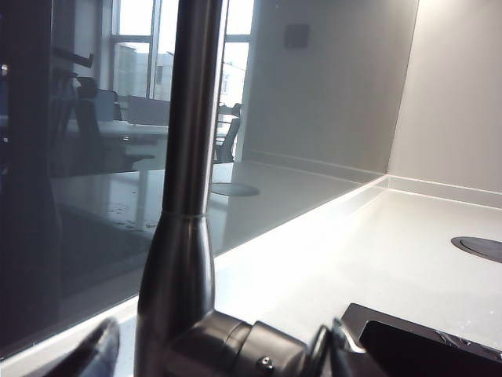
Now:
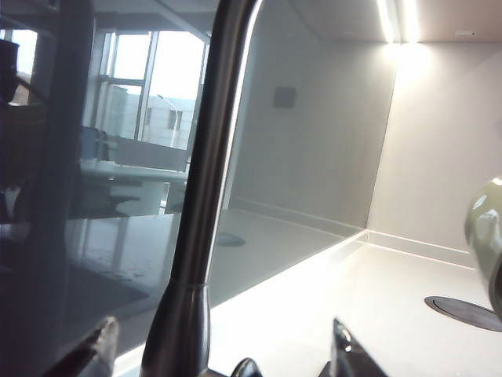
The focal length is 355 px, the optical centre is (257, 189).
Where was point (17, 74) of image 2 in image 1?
out of view
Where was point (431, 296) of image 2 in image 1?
[459, 237]
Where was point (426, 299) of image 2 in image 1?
[453, 240]
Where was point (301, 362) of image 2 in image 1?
[322, 304]
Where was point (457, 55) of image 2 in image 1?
out of view
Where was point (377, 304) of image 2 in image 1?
[401, 246]
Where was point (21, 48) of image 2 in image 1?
out of view
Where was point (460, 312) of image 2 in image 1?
[489, 251]
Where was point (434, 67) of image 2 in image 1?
out of view
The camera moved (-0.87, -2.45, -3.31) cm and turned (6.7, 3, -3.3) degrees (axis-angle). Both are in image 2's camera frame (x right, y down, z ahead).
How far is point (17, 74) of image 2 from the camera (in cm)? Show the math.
In image 1: out of view, so can't triangulate
Estimated depth ≈ 19.1 cm
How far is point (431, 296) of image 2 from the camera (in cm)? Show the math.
In image 1: (459, 237)
Lens distortion: small
Corrected for the turn = (459, 237) rotated by (-6.7, -3, 3.3) degrees = (435, 289)
Parallax in y = 289 − 296 = -7 px, too small to triangulate
Estimated depth ≈ 79.5 cm
